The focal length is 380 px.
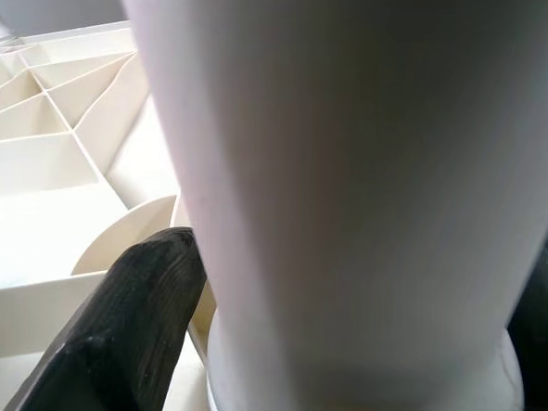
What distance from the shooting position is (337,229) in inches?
1.97

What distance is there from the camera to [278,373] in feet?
0.201

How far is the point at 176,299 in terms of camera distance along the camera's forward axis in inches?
2.82

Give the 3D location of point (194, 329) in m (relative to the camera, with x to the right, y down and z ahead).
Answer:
(-0.020, 0.031, 0.093)

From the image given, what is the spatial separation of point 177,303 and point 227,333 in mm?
13

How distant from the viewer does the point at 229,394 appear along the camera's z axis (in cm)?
6.8

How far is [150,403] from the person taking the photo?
6.3 centimetres

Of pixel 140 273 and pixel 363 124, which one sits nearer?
pixel 363 124

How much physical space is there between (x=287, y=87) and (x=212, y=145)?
1.4 cm

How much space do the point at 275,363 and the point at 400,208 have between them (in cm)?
3.2

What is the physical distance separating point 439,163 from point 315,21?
0.073 feet

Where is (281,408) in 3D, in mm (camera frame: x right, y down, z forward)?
(1, 34, 63)

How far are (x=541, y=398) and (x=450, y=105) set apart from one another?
0.175 ft

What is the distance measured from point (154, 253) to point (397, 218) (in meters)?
0.045

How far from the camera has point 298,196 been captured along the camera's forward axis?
0.049 m

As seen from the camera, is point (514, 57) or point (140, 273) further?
point (140, 273)

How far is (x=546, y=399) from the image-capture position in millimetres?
61

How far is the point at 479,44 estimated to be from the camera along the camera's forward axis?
0.039 m

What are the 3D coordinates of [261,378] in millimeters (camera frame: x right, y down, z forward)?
(-2, 29, 63)

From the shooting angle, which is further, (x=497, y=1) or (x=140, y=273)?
(x=140, y=273)

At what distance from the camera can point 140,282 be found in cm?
6.4
